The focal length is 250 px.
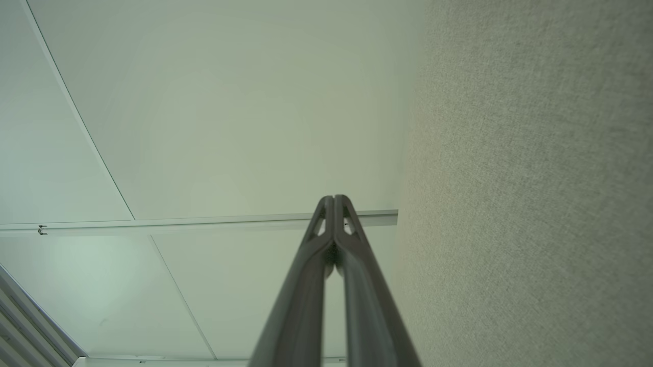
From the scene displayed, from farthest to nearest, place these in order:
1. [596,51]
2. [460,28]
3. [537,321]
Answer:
1. [460,28]
2. [537,321]
3. [596,51]

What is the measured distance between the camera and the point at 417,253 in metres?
0.299

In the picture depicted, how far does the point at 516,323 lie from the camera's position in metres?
0.158

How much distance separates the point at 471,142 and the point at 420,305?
0.687ft

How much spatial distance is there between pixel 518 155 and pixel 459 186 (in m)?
0.062

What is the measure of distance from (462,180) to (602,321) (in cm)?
11.4

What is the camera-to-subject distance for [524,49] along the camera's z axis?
0.444 ft

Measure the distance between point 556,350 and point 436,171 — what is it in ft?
0.494

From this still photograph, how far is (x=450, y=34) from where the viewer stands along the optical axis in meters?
0.203

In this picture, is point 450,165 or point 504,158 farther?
point 450,165

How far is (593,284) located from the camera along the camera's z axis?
0.368ft

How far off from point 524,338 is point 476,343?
0.055m

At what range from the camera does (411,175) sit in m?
0.305

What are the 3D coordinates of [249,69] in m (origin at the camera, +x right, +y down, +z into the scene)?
(-0.146, -0.210, 0.469)

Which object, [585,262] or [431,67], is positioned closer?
[585,262]

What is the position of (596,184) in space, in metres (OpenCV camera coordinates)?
(0.120, 0.002, 0.107)

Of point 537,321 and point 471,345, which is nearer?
point 537,321

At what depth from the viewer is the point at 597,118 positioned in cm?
10.4

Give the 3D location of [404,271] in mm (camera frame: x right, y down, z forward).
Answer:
(108, 127, 353)

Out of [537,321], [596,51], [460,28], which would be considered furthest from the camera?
[460,28]

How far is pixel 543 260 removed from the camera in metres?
0.137

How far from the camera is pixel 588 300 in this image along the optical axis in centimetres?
11.5

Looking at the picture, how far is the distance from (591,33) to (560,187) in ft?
0.231
